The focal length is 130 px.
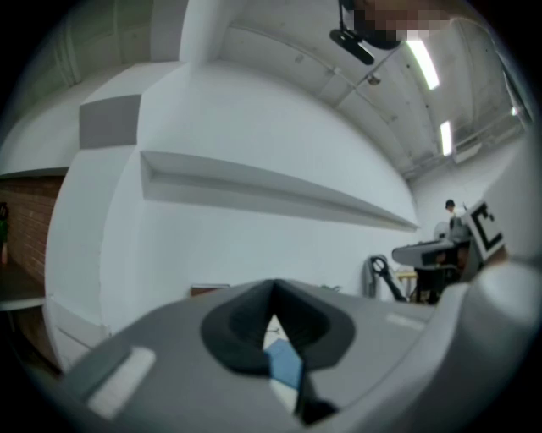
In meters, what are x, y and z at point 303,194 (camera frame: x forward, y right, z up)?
(0.789, 0.202, 0.136)

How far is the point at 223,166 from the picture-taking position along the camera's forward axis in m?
0.51

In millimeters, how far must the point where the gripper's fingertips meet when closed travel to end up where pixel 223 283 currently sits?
491

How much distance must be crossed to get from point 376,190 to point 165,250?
167.1cm

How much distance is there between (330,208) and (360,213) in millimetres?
435

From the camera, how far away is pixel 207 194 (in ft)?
1.85

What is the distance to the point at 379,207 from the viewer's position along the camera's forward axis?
1001mm

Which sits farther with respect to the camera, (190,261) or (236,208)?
(236,208)

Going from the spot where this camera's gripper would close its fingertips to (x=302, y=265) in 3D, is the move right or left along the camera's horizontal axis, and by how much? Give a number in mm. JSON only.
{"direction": "right", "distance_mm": 162}

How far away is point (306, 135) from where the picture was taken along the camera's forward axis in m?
0.79

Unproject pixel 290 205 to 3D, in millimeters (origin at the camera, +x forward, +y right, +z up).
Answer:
(737, 107, 61)

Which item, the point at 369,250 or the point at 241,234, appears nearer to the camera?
the point at 241,234

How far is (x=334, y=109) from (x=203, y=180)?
2.04 metres

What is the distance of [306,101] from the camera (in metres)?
1.08

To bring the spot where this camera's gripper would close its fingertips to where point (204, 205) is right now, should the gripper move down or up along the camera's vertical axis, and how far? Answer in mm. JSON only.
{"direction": "up", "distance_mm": 105}

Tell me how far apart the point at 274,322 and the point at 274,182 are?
0.69m

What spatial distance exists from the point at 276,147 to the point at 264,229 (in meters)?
0.43

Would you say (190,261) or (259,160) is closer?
(190,261)

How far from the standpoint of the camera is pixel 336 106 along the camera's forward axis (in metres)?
1.39

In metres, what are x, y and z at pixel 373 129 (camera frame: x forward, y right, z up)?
(1.659, 1.834, 1.560)

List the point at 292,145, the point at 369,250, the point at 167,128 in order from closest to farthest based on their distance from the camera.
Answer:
the point at 167,128
the point at 292,145
the point at 369,250

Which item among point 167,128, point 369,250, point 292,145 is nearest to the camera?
point 167,128

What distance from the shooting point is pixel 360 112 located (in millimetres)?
1409

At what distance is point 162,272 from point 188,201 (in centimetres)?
32.6

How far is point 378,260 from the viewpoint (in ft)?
2.70

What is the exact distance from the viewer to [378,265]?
825mm

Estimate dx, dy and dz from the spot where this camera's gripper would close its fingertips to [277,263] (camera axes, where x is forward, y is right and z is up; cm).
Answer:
(49.8, 2.0, -18.0)
